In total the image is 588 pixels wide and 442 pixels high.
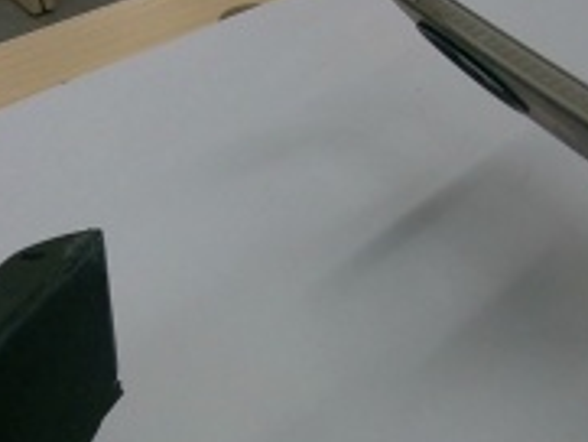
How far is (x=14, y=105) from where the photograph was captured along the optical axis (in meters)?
0.39

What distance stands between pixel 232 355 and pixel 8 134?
18.6cm

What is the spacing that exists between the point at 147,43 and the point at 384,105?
17.7cm

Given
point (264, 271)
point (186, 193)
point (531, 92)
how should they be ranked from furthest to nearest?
point (186, 193) > point (264, 271) > point (531, 92)

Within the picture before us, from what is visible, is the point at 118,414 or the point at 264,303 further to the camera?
the point at 264,303

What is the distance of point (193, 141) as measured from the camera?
376 mm

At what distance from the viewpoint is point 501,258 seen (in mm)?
321

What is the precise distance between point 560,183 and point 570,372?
116mm

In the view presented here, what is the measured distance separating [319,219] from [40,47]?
25.5 cm

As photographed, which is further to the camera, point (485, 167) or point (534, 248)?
point (485, 167)

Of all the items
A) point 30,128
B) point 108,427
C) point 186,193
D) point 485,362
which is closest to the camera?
point 108,427

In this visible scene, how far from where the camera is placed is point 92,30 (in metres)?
0.49

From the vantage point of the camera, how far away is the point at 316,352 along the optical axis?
0.28 m

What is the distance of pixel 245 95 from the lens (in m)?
0.41

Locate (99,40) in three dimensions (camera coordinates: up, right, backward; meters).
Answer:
(0.122, -0.131, -0.483)

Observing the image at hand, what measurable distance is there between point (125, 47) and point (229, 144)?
0.15m

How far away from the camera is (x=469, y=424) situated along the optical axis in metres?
0.26

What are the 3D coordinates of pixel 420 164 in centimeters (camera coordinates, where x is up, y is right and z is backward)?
(3.0, 6.7, -36.7)

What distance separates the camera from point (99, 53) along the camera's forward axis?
47.2 centimetres

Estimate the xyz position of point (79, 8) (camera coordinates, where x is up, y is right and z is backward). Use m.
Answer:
(0.515, -0.515, -1.731)

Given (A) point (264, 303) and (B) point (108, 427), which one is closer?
(B) point (108, 427)

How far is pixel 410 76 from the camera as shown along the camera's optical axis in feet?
1.39

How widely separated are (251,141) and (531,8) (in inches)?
9.38
